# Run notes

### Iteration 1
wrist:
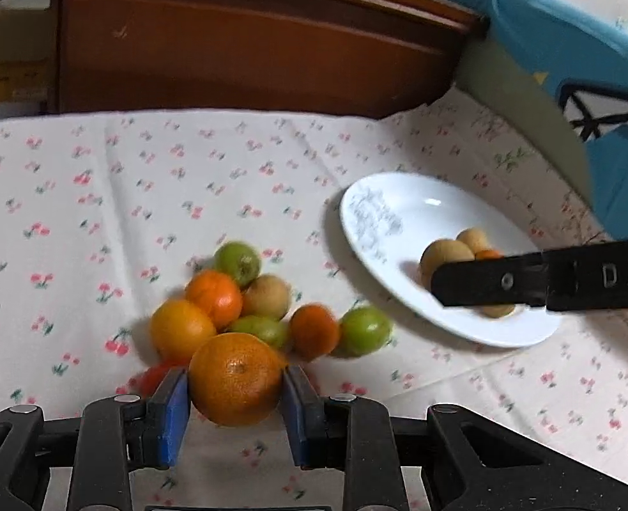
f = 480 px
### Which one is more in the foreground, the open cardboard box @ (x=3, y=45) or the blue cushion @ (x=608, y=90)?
the blue cushion

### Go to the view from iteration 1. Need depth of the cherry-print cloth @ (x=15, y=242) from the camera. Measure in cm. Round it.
26cm

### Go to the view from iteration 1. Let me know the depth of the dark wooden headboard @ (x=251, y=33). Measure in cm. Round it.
45cm


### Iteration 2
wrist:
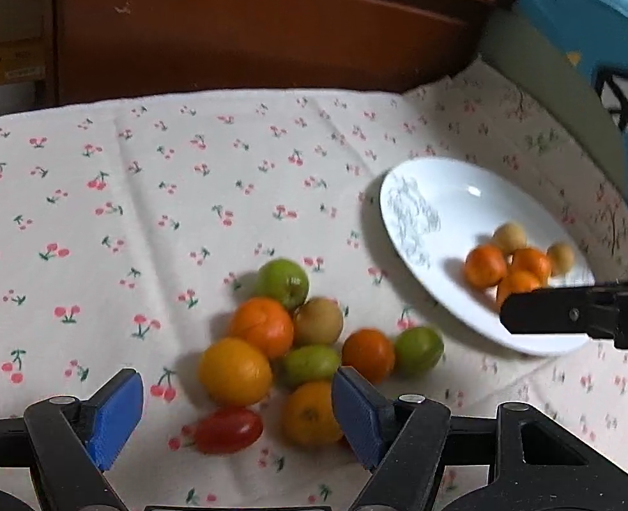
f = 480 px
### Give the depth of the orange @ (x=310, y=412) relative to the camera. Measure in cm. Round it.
21cm

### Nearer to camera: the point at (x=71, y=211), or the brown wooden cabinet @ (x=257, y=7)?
the point at (x=71, y=211)

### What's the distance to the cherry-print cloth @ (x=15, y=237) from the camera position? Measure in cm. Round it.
25cm

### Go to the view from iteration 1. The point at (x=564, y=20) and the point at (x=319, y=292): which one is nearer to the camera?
the point at (x=319, y=292)

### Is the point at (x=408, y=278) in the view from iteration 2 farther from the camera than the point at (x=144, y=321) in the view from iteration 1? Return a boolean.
true

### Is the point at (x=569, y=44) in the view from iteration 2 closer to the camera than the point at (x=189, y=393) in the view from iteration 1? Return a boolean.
false

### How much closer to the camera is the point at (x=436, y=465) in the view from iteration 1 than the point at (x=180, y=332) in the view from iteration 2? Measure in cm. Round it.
15cm

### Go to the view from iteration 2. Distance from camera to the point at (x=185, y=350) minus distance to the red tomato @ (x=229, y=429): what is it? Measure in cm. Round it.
4cm

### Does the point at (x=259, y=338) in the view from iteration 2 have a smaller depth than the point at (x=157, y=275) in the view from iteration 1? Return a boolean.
true

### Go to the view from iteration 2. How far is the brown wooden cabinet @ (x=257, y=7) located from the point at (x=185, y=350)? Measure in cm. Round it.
33cm

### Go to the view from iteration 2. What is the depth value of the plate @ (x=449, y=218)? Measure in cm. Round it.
38cm

